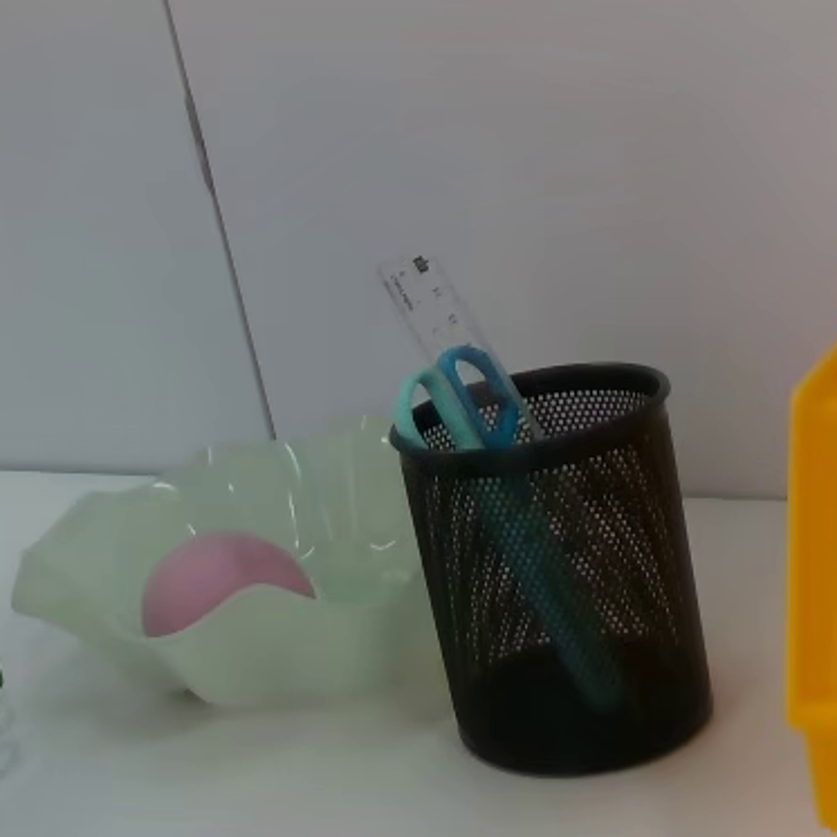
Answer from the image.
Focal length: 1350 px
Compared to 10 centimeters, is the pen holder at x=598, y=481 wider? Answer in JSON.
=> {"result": false}
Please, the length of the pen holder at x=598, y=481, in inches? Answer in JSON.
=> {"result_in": 5.2}
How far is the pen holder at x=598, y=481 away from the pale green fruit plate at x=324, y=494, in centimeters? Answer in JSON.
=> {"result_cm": 26.1}
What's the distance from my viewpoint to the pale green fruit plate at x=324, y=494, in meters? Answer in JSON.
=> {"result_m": 0.632}
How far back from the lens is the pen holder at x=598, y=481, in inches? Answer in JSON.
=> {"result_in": 14.9}
